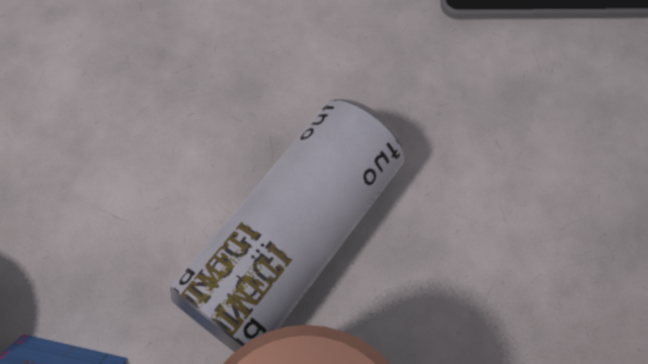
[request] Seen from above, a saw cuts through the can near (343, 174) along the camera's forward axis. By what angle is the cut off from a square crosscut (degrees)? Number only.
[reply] 53
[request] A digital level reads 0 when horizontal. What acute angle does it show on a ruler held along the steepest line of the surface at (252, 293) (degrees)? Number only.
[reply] 26
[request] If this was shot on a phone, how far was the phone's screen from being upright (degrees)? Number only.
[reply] 68
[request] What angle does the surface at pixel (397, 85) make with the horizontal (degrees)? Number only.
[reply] 0
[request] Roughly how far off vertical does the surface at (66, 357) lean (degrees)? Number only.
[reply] 41
